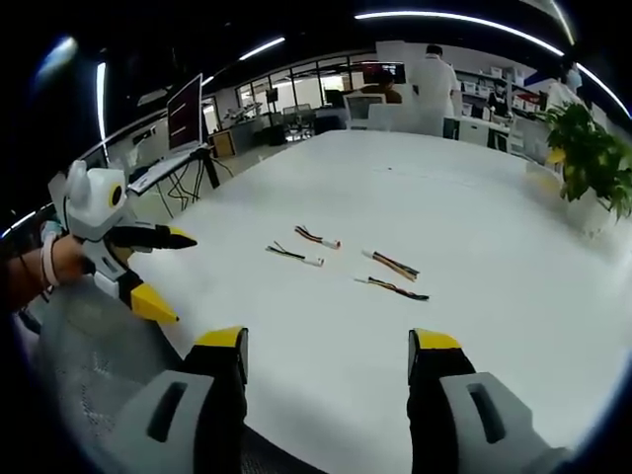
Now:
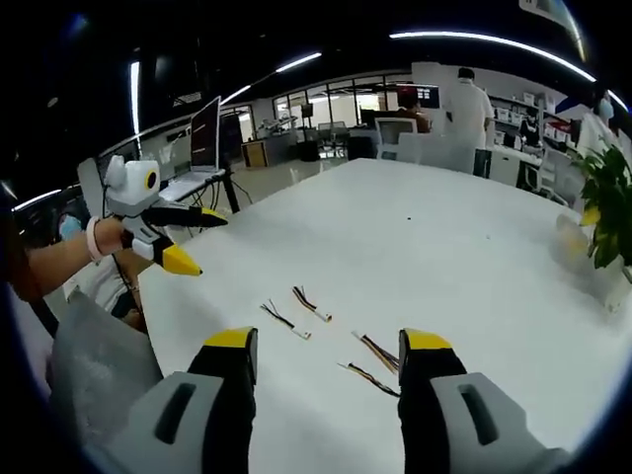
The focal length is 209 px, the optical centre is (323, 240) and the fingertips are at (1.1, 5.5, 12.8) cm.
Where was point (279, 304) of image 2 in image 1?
[285, 243]
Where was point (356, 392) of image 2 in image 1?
[378, 302]
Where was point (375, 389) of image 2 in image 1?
[398, 296]
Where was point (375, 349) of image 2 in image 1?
[389, 262]
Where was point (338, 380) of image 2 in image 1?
[357, 295]
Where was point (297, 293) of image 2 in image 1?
[301, 231]
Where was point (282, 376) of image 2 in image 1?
[303, 303]
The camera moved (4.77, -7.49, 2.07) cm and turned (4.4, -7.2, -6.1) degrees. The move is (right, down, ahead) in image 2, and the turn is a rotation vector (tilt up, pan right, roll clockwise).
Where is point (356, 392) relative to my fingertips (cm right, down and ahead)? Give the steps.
Match in image 1: (378, 302)
Lens distortion: too large to triangulate
Depth ≈ 18.5 cm
Right of the camera ≈ 3.7 cm
Down from the camera ≈ 16.9 cm
Offset = (right, down, depth) - fingertips = (3.7, 16.9, 18.5) - (1.1, 5.5, 12.8) = (2.6, 11.4, 5.7) cm
If I closed now, would that point be between the fingertips? no
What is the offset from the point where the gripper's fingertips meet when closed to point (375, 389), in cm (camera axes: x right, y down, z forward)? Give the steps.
Match in image 1: (398, 296)
Lens distortion: too large to triangulate
Depth ≈ 18.5 cm
Right of the camera ≈ 5.9 cm
Down from the camera ≈ 16.7 cm
Offset = (right, down, depth) - fingertips = (5.9, 16.7, 18.5) - (1.1, 5.5, 12.8) = (4.8, 11.2, 5.7) cm
If I closed now, would that point be between the fingertips? no
